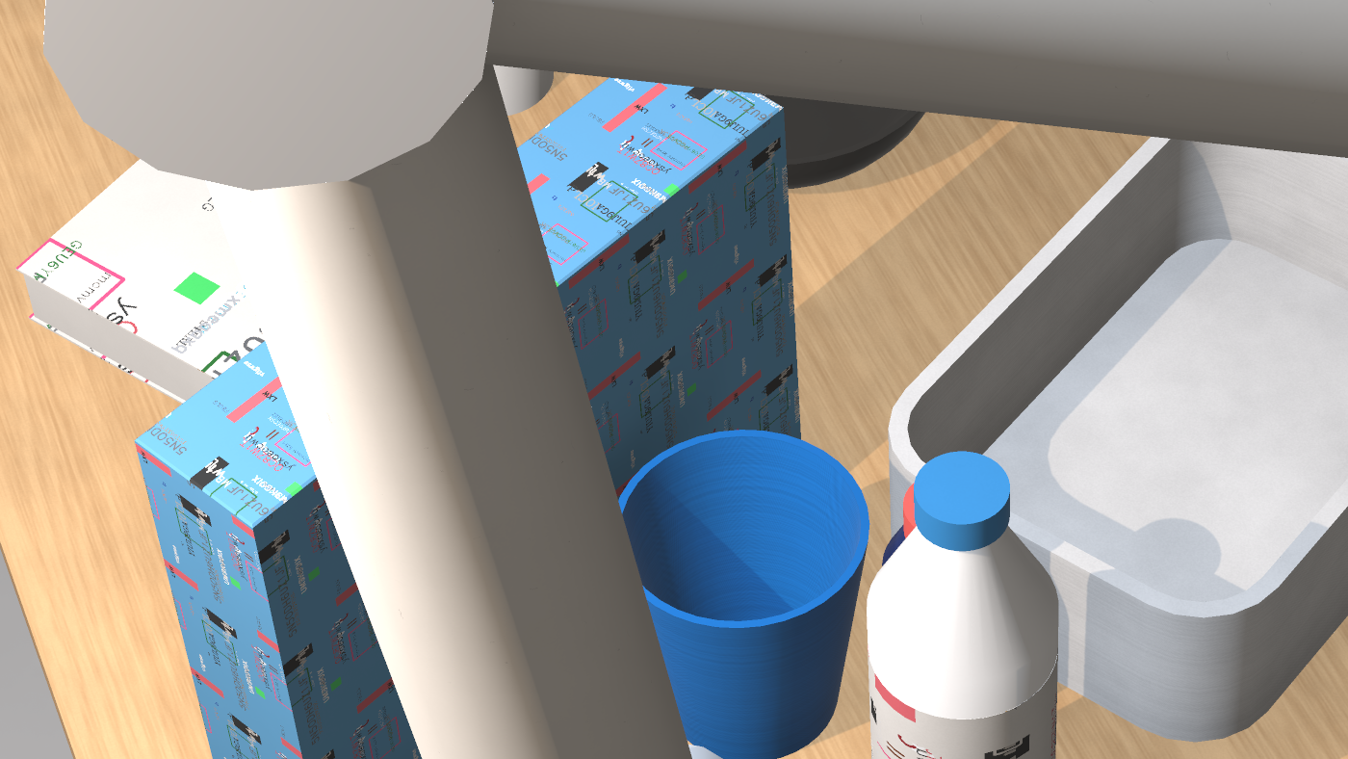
The distance between the lens and pixel (x=420, y=744) is 0.99 m.
Relative to the bottle at (x=963, y=627), pixel (x=1139, y=428) is further back by 0.25 m.
The distance from the camera to the cup at (x=749, y=562) is 1.40 m.
The estimated depth of the bin at (x=1170, y=429) from the camera is 1.47 m.
Ranking pixel (x=791, y=643) and pixel (x=116, y=203) by depth, the farther comes out as pixel (x=116, y=203).
Looking through the camera, pixel (x=233, y=662) is about 1.30 m away.
